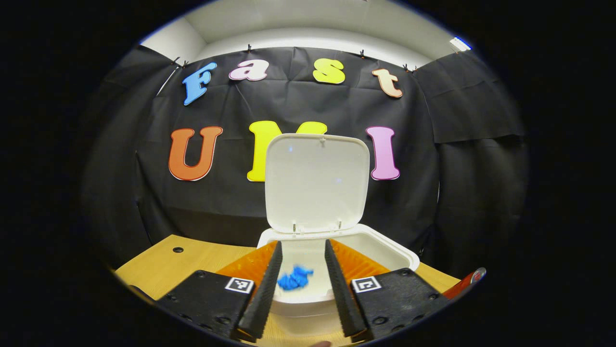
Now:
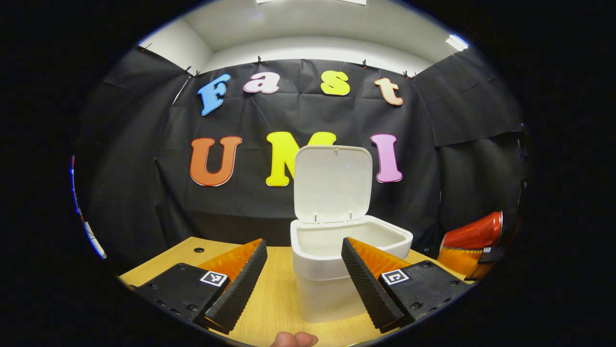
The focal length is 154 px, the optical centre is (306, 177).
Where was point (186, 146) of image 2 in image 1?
[167, 137]
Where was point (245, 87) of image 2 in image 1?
[231, 75]
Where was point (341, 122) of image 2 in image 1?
[334, 112]
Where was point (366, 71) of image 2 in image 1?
[364, 61]
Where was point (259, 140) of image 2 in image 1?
[241, 131]
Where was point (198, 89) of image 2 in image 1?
[183, 78]
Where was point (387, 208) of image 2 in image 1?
[383, 206]
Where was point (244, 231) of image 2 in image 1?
[224, 230]
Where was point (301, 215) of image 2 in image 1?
[275, 222]
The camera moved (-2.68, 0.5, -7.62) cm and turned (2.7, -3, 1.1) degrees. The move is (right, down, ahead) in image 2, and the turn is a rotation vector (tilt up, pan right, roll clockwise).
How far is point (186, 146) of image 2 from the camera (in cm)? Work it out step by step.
Match in image 1: (167, 137)
Lens distortion: too large to triangulate
Estimated depth ≈ 62.2 cm
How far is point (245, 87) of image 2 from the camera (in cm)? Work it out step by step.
Match in image 1: (231, 75)
Lens distortion: too large to triangulate
Estimated depth ≈ 69.7 cm
